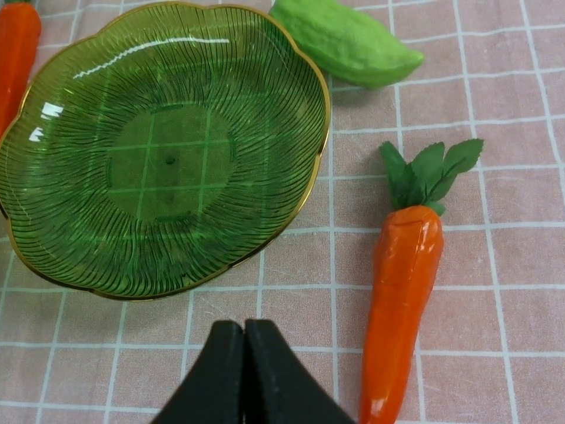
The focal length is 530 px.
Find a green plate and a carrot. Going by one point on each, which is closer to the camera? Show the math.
Green plate: at (155, 169), depth ≈ 41.9 cm
Carrot: at (409, 248), depth ≈ 31.2 cm
Depths: 31.2 < 41.9
Closer: carrot
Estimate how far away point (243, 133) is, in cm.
41.2
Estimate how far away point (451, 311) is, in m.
0.326
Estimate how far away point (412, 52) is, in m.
0.361
